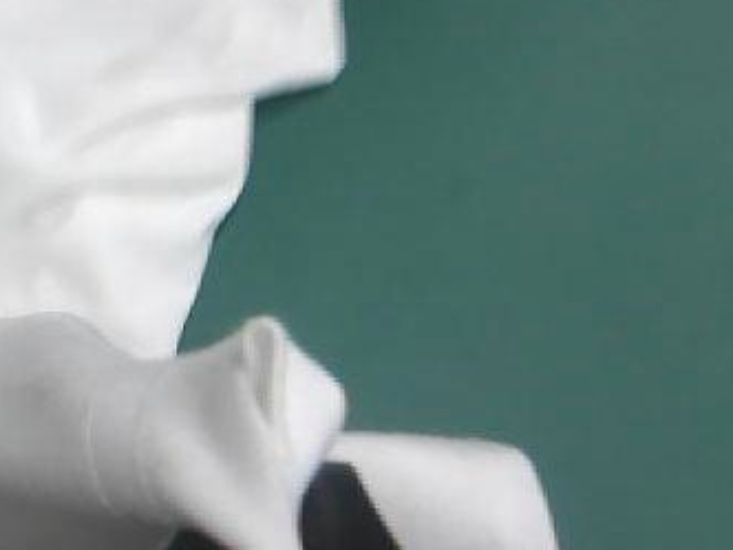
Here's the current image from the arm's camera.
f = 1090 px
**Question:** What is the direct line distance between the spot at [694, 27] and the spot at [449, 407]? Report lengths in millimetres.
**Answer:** Around 255 millimetres.

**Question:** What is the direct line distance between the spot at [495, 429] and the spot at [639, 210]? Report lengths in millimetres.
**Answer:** Around 137 millimetres.

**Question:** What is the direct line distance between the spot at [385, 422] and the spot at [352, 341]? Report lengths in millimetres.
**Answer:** Around 39 millimetres.

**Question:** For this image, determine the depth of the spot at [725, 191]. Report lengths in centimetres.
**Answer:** Looks like 55.7 centimetres.

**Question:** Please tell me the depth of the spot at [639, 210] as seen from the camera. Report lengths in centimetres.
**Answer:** That's 54.4 centimetres.

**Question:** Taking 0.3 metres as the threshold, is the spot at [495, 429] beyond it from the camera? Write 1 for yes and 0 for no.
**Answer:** 1

